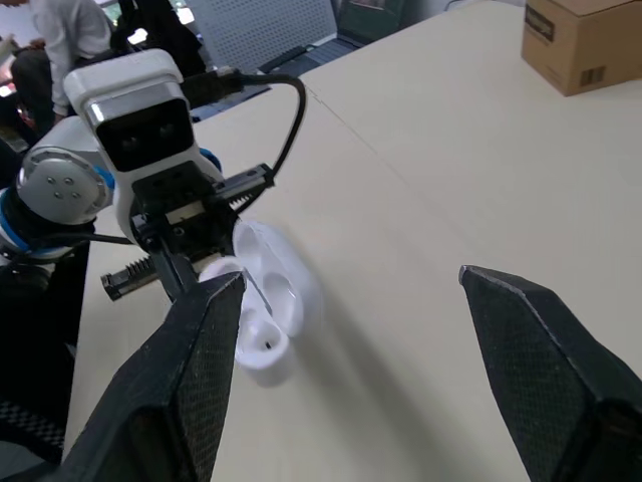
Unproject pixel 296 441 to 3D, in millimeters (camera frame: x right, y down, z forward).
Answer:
(-19, 130, 255)

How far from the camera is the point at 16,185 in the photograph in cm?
27.9

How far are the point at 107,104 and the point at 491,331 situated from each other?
180 mm

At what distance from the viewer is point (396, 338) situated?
0.289 metres

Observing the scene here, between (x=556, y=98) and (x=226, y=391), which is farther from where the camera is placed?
(x=556, y=98)

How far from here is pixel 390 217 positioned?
1.267 feet

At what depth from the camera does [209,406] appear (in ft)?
0.233

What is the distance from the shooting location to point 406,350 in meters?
0.280

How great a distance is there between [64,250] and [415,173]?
0.346 m

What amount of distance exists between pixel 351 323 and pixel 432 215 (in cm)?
13.8

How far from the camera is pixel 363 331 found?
0.984 feet

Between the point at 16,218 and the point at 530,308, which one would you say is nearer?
the point at 530,308

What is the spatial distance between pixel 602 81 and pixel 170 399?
55.1cm

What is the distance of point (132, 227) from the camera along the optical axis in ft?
0.690

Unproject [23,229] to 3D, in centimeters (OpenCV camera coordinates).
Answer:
(-23.0, -1.1, 29.1)

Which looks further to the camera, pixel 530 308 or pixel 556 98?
pixel 556 98

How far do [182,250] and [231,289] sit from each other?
129 millimetres

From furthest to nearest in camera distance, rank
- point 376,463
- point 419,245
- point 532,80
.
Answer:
point 532,80 → point 419,245 → point 376,463

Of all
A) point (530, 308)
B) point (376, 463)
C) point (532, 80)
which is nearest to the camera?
point (530, 308)

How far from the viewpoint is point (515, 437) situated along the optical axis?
0.246ft

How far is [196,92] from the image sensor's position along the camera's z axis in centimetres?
19.9

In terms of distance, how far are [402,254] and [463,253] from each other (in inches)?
2.04

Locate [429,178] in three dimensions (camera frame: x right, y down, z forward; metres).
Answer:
(0.111, -0.069, 0.413)
